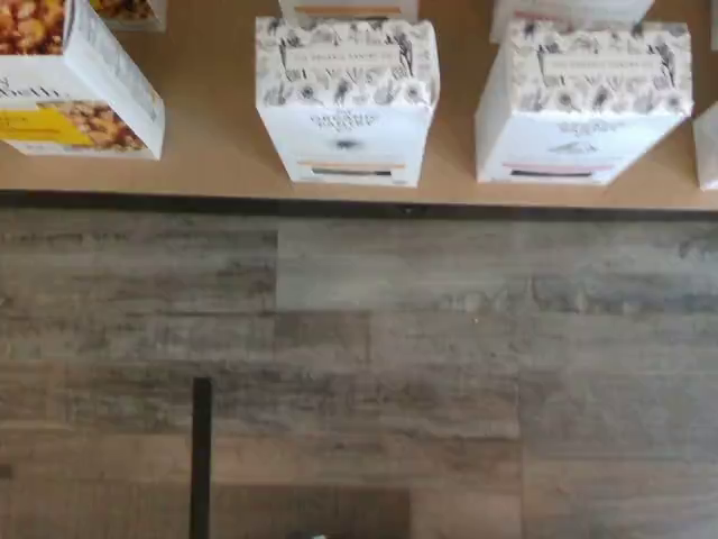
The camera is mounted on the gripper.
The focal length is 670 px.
- Estimate the true distance between the spot at pixel [237, 274] and the spot at pixel [442, 237].
- 217 mm
- Could you check if the spot at pixel [71, 410] is closer to the camera than 280 mm?
- no
- How distant is the spot at pixel [535, 346] from the spot at pixel [145, 222]?
- 424 mm
- Tell me the distance from the viewpoint to the spot at pixel [237, 274].
- 703 mm
